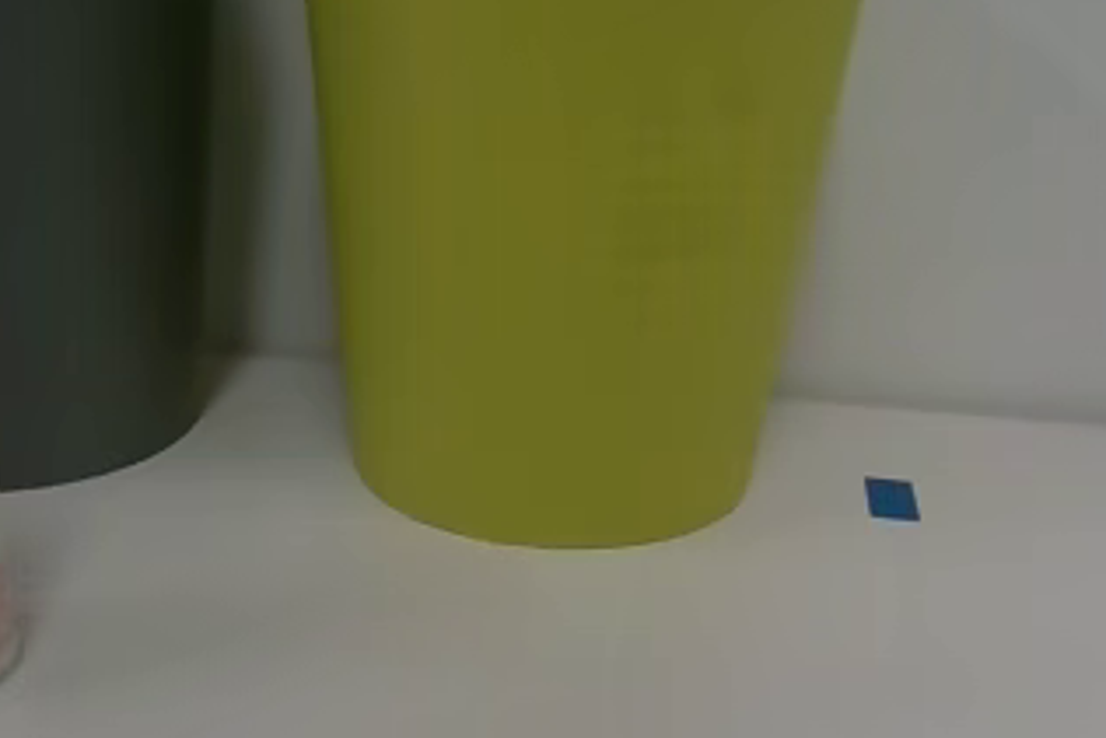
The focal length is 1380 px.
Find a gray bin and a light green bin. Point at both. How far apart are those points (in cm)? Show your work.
Gray bin: at (47, 22), depth ≈ 43.3 cm
Light green bin: at (572, 148), depth ≈ 41.3 cm
Offset across the image ≈ 17.2 cm
Depth offset = 43.3 - 41.3 = 2.0 cm
Distance = √(offset across the image² + depth offset²) = √(17.2² + 2.0²) = 17.3 cm
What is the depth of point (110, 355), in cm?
50.5
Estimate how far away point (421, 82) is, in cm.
41.4
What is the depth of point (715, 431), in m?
0.489
